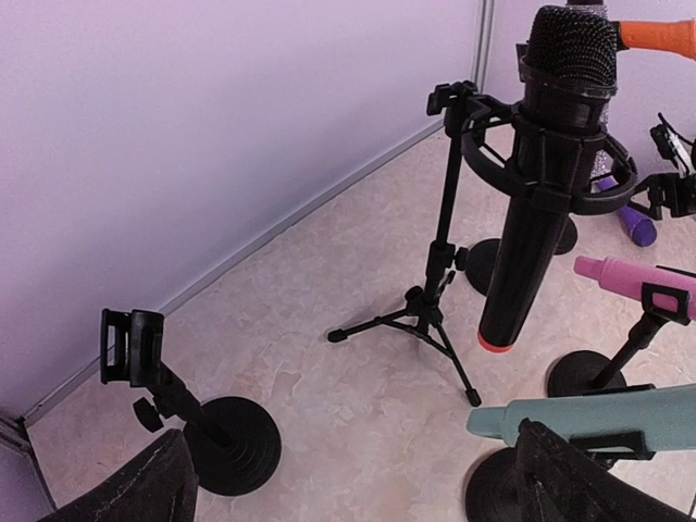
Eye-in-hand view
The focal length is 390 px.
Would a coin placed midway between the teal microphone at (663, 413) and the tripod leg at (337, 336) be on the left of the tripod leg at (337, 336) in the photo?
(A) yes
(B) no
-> B
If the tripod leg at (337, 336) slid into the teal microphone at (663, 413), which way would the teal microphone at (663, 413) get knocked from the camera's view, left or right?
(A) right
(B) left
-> A
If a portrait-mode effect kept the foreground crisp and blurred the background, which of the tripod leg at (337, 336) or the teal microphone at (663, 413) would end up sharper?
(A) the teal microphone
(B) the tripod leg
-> A
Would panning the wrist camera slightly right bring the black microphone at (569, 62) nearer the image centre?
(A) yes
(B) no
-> A
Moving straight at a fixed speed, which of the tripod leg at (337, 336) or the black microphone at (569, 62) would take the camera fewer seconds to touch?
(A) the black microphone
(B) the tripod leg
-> A
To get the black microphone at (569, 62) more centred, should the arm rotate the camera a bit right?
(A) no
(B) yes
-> B
